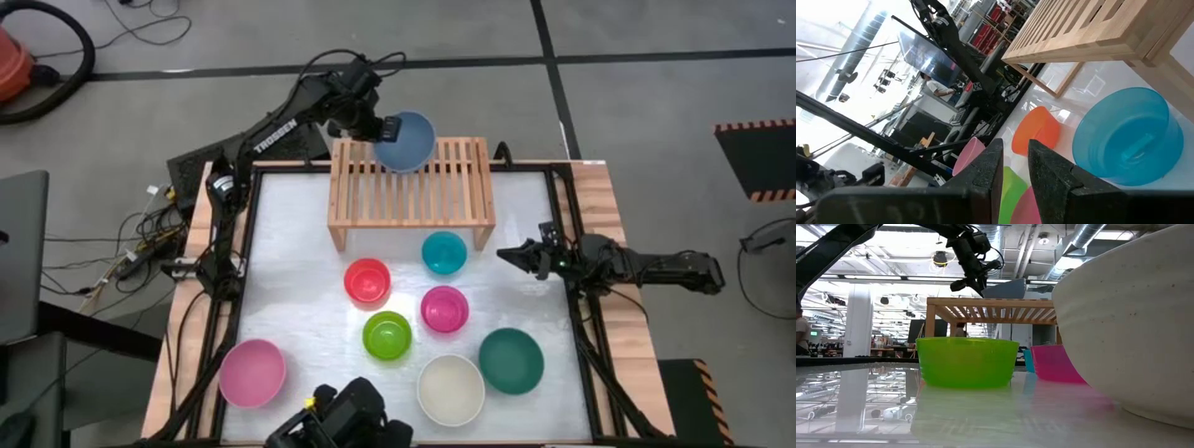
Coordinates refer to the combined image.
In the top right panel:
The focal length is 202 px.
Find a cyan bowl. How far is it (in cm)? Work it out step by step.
Pixel: (1125, 140)
Edge pixels: (1102, 99), (1149, 182)
Apparent size = sqrt((1149 - 1102)^2 + (182 - 99)^2) = 95 px
Real size: about 11.4 cm
Distance = focal length * real size / apparent size = 202 * 11.4 / 95 = 24.2 cm
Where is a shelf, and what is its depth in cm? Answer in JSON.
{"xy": [1094, 31], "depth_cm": 12.7}
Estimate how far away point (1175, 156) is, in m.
0.21
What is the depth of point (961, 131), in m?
1.26
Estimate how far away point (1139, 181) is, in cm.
21.9
